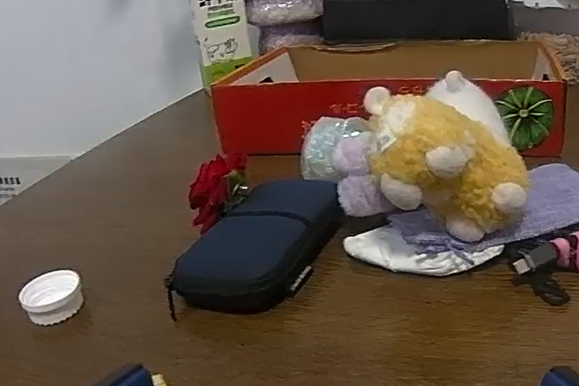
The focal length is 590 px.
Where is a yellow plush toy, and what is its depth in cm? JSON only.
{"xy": [442, 161], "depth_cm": 29.0}
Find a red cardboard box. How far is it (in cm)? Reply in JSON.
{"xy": [265, 103], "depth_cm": 53.5}
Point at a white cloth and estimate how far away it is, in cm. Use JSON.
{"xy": [380, 247], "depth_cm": 35.6}
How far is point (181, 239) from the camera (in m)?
0.416
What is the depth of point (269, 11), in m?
0.791
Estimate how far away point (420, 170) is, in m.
0.295
